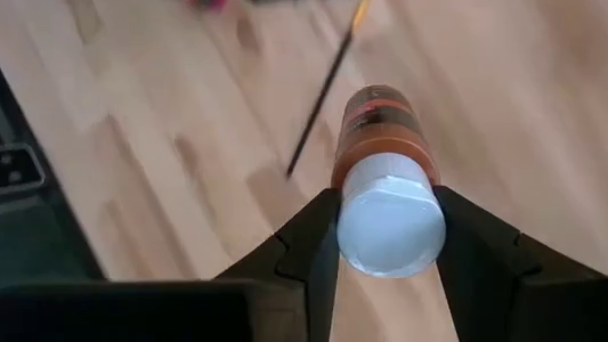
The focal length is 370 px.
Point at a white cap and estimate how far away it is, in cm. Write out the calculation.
Pixel: (390, 226)
Edge pixels: (340, 215), (442, 215)
Apparent size = 442 - 340 = 102 px
Real size ≈ 2.3 cm
Distance = focal length * real size / apparent size = 370 * 2.3 / 102 = 8.3 cm
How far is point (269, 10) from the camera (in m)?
0.303
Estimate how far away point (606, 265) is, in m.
0.255
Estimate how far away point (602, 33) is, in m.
0.247
